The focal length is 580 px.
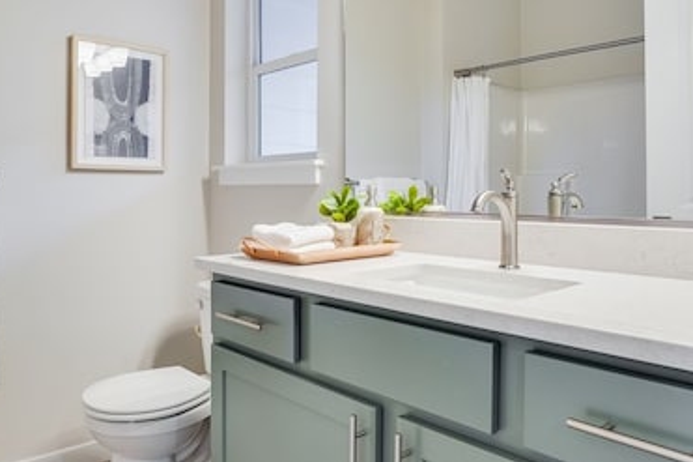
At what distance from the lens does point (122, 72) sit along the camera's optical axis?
226cm

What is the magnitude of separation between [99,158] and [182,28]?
2.32 ft

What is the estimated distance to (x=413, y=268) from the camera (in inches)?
61.0

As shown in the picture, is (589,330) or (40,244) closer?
(589,330)

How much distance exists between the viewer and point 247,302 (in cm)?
144

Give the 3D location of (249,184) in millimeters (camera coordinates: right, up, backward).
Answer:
(-409, 196, -2375)

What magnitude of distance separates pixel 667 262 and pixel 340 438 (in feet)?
2.63

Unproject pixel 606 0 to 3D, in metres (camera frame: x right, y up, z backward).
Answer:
(0.62, 0.56, -1.45)

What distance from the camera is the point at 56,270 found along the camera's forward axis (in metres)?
2.15

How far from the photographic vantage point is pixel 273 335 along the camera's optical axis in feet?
4.49

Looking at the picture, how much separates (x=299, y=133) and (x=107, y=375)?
126cm

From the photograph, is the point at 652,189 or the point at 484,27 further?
the point at 484,27

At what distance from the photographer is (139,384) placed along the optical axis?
1973 mm

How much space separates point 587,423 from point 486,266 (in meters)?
0.68

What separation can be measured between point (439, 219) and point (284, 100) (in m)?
1.00

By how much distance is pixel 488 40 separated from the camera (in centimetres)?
165

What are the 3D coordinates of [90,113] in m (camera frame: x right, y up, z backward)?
(-1.02, 0.47, -2.18)

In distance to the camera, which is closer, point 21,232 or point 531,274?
point 531,274

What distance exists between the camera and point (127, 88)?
229 cm

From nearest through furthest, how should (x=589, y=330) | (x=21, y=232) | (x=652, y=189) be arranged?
(x=589, y=330) → (x=652, y=189) → (x=21, y=232)

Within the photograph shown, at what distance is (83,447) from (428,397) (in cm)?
179

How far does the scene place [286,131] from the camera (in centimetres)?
244

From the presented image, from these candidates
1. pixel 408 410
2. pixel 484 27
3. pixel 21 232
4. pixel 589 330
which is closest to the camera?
pixel 589 330
